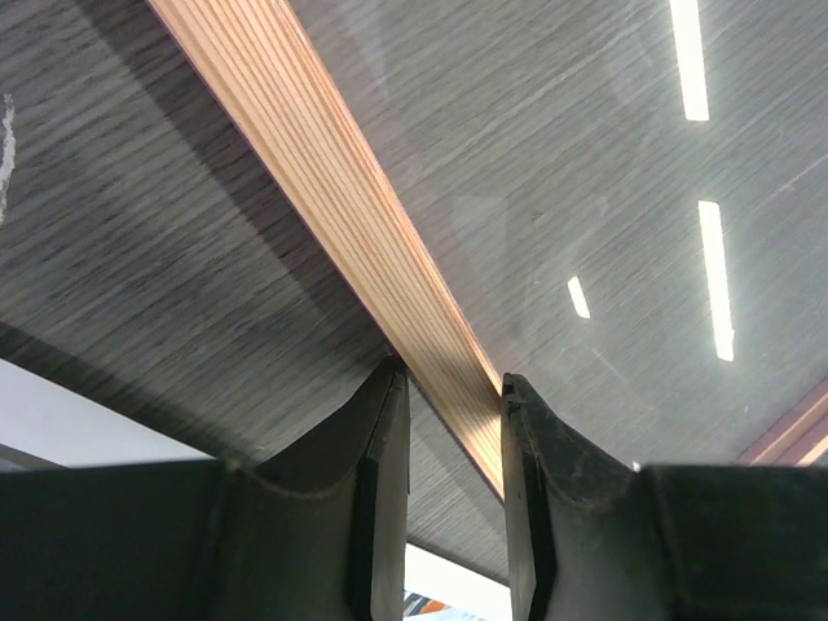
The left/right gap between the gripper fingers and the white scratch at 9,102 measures 7.2 centimeters left.
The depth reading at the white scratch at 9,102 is 8.9 centimeters.
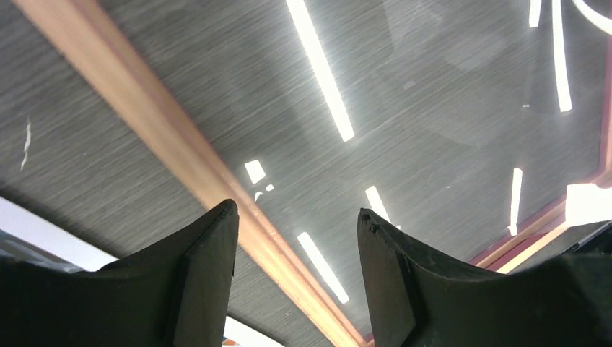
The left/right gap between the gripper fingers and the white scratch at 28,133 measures 12.7 centimeters left.
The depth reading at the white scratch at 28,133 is 14.5 centimeters.
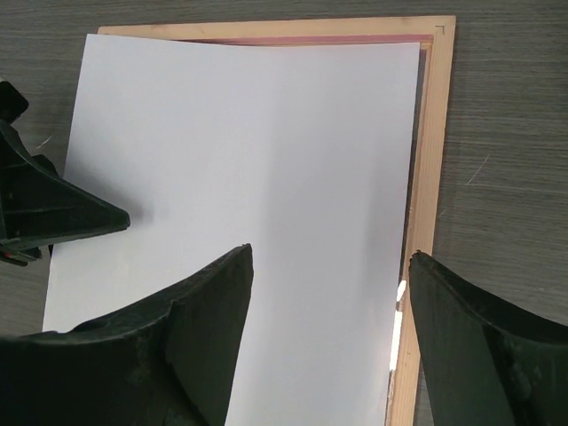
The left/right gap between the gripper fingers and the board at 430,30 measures 7.6 centimeters right.
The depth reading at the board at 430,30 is 29.5 centimeters.
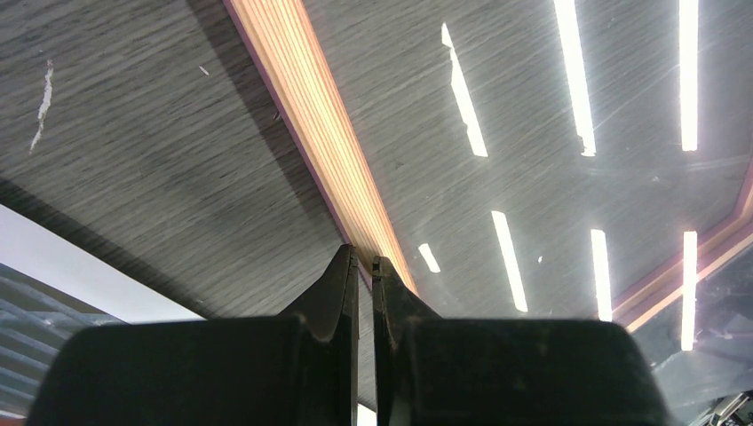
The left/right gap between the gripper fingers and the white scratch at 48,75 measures 8.3 centimeters left.
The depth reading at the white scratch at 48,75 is 9.9 centimeters.
